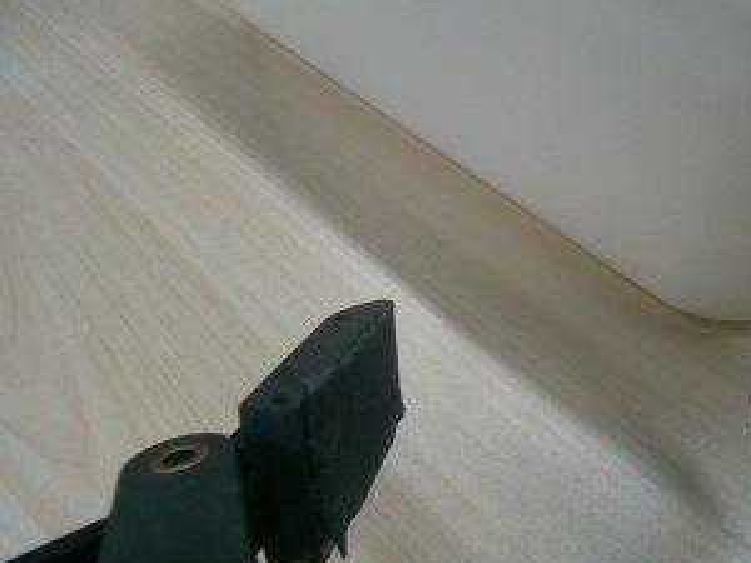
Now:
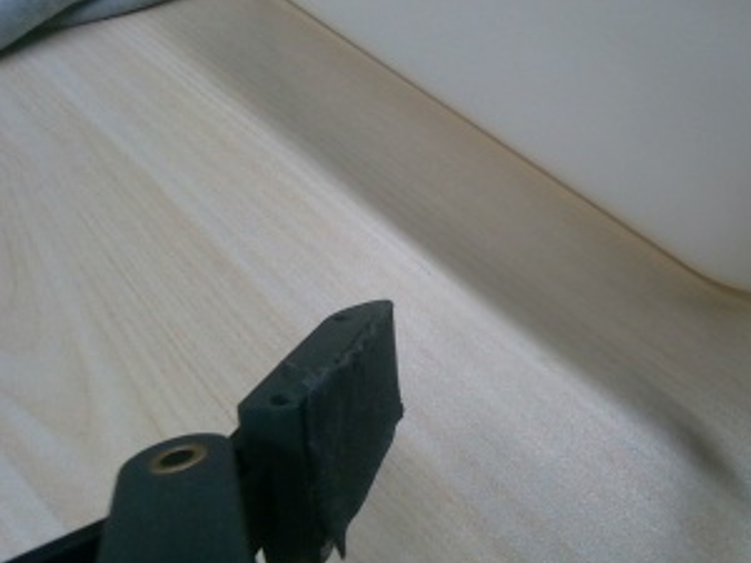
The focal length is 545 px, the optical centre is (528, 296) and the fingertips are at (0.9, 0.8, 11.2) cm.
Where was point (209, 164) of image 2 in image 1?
[201, 202]
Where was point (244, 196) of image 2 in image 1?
[234, 233]
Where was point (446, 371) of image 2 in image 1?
[423, 397]
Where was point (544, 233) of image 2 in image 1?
[517, 265]
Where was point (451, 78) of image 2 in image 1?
[429, 119]
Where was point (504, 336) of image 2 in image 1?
[477, 363]
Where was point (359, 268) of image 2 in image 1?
[342, 301]
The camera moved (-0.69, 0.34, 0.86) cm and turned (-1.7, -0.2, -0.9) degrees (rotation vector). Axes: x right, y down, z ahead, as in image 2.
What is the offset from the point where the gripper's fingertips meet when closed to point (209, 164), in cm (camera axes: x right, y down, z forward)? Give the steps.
In image 1: (201, 202)
Lens distortion: small, but there's too little parallax to triangulate reliably
Depth ≈ 16.4 cm
Right of the camera = (x - centre x) · depth / focal length = (209 - 528) · 16.4 / 545 = -9.6 cm
Down from the camera = (y - centre y) · depth / focal length = (164 - 296) · 16.4 / 545 = -4.0 cm
From the fingertips = (right, down, depth) - fingertips = (-9.6, -4.0, 16.4) - (0.9, 0.8, 11.2) = (-10.5, -4.8, 5.2) cm
If I closed now, would that point be between the fingertips? no
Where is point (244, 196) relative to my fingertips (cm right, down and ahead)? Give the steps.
In image 1: (234, 233)
Lens distortion: small
With the camera's turn undone = (234, 233) rotated by (1.7, 0.2, 0.9) degrees = (236, 212)
Shift in y = 212 - 196 = 16 px
Pixels from centre = 212 - 296 = -84 px
Depth = (focal length · move down - pixels from centre · move ahead) / shift = (545 · 0.34 - (-84) · 0.86) / 16 = (185.3 - (-72.24)) / 16 = 257.54 / 16 = 16.1 cm
Right of the camera = (x - centre x) · depth / focal length = (244 - 528) · 16.1 / 545 = -8.4 cm
Down from the camera = (y - centre y) · depth / focal length = (196 - 296) · 16.1 / 545 = -3.0 cm
From the fingertips = (right, down, depth) - fingertips = (-8.4, -3.0, 16.1) - (0.9, 0.8, 11.2) = (-9.3, -3.8, 4.9) cm
If I closed now, would that point be between the fingertips? no
